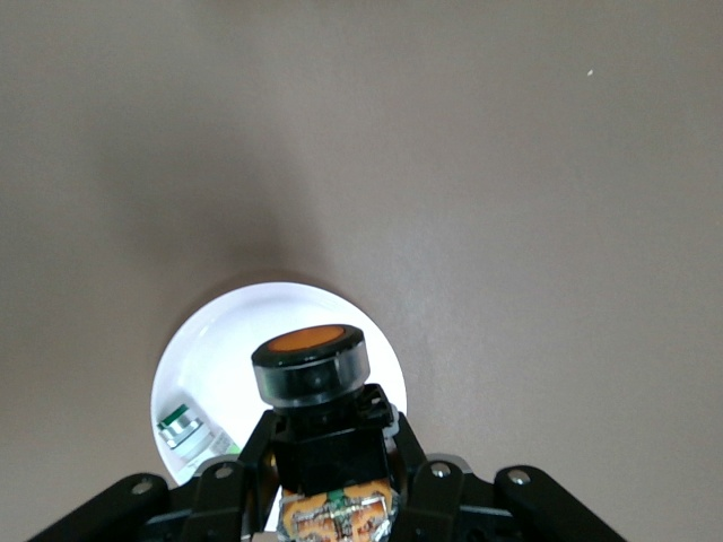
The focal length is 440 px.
(1) farther from camera: the pale pink plate at <216, 344> or the orange switch at <311, 361>?
Solution: pale pink plate
(2) Checking: how far is pixel <341, 175> from my camera right now, in inches? Leave out the unit.
Solution: 13.0
(3) How do pixel <297, 383> and pixel <247, 195> compare, which is closer to the camera?
Solution: pixel <297, 383>
(4) I'd like to know the distance between the pale pink plate at <216, 344> and the orange switch at <311, 361>. Report lengths in inches. Leave out the unit.
Solution: 9.0
(5) Is it pixel <155, 463> or pixel <356, 454> that's closer to the camera?
Solution: pixel <356, 454>
